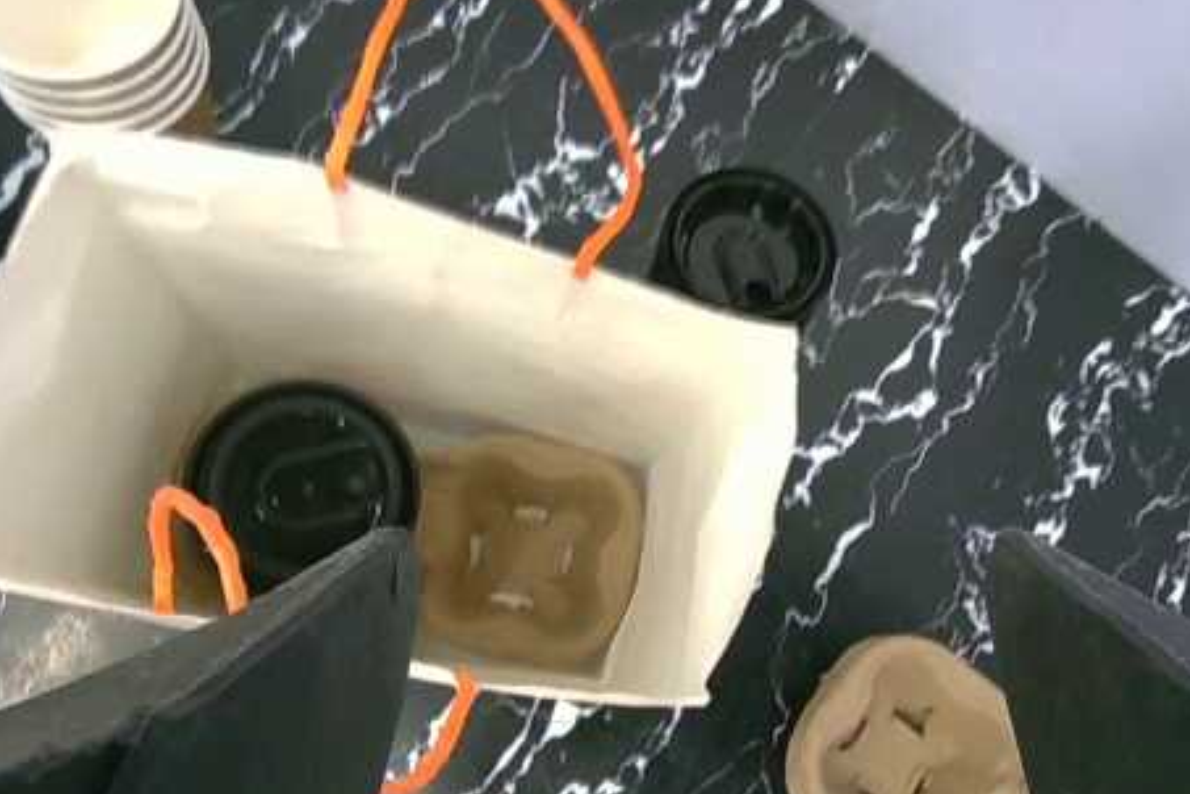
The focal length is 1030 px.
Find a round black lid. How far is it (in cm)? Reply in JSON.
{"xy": [744, 235], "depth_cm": 54.3}
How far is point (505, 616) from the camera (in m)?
0.513
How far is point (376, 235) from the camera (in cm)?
31.6
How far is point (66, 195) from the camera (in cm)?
27.9
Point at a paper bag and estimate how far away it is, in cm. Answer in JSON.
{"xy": [179, 274], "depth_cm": 34.1}
